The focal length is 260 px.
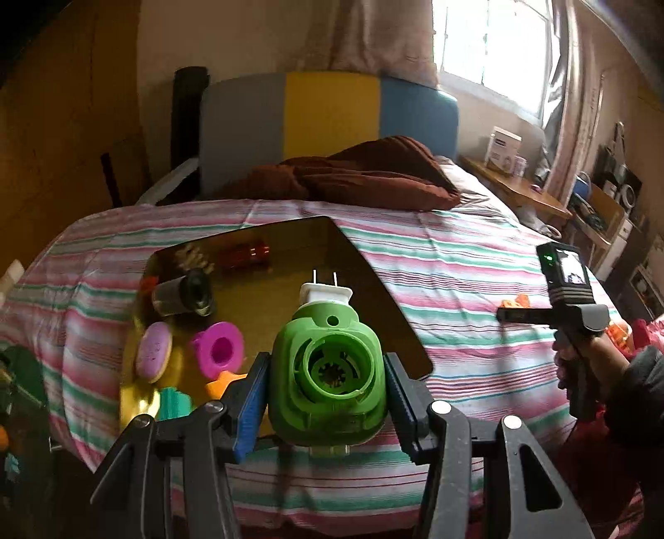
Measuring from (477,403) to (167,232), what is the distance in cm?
58.1

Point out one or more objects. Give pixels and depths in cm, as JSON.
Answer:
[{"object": "lilac disc", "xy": [154, 357], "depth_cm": 20.5}, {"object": "black cylinder", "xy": [187, 292], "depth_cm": 25.6}, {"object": "wooden side table", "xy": [515, 187], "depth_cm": 84.6}, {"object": "pink spool", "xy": [218, 348], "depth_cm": 22.9}, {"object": "dark gold tray", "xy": [374, 290], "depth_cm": 28.5}, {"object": "brown blanket", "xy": [365, 174], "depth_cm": 54.2}]

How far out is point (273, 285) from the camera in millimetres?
341

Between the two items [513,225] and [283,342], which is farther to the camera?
[513,225]

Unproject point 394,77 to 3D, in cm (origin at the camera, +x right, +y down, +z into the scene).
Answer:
(28.6, -88.5, 76.3)

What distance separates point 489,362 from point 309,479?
0.809ft

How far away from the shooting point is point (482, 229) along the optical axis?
0.520m

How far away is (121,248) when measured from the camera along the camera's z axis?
0.401 m

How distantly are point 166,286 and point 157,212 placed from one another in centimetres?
37.4

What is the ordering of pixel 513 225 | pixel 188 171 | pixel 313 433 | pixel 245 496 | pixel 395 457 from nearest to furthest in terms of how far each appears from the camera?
pixel 313 433, pixel 245 496, pixel 395 457, pixel 513 225, pixel 188 171

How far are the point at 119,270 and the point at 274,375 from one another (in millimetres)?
446

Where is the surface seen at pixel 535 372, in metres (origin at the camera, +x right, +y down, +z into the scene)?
(0.286, 0.113, 0.249)

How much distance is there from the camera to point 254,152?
0.904 metres

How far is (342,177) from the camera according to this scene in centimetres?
51.6

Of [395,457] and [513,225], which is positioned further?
[513,225]

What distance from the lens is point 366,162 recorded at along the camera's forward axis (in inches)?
25.93

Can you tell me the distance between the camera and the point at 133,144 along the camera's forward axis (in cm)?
91.6

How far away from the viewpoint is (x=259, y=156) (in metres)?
0.915
